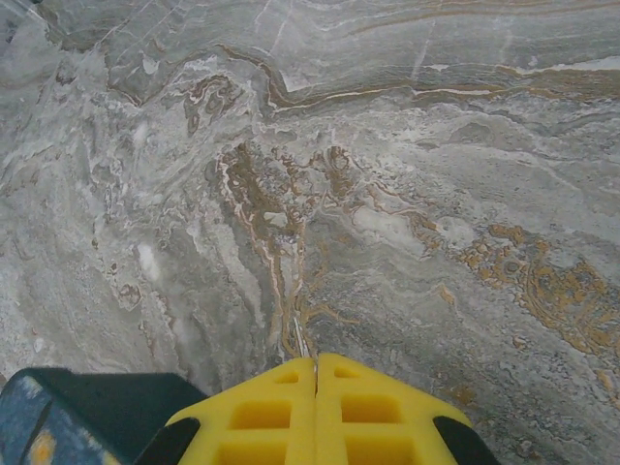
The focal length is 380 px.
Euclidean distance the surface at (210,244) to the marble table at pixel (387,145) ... 0.116 m
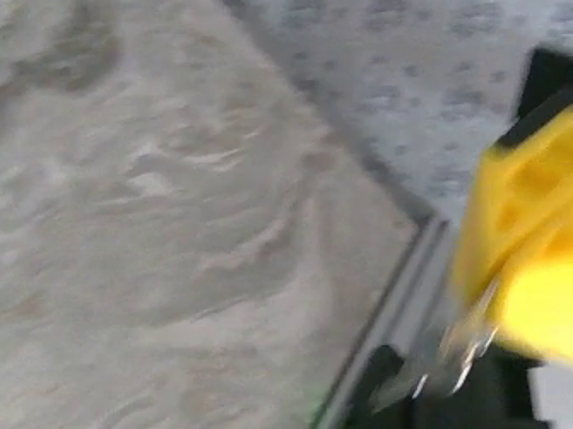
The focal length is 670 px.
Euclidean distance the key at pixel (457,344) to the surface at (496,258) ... 0.025 m
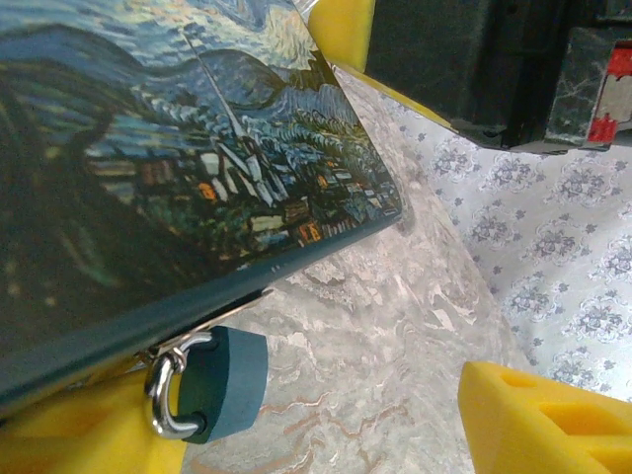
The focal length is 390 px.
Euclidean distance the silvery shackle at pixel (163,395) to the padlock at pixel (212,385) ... 0.014 m
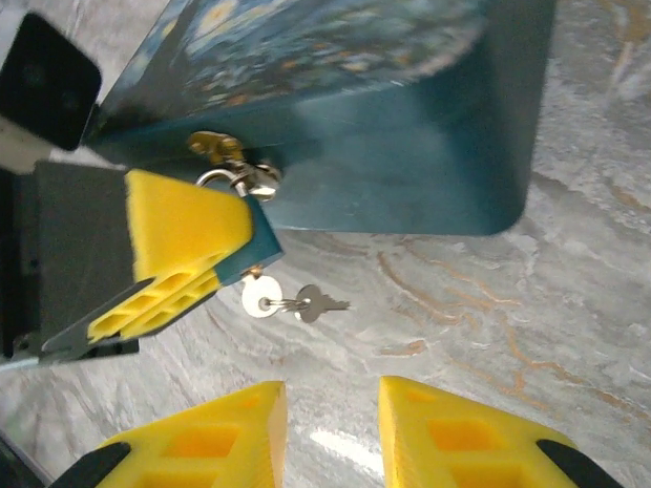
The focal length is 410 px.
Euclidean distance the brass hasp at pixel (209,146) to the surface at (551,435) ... 0.122 m
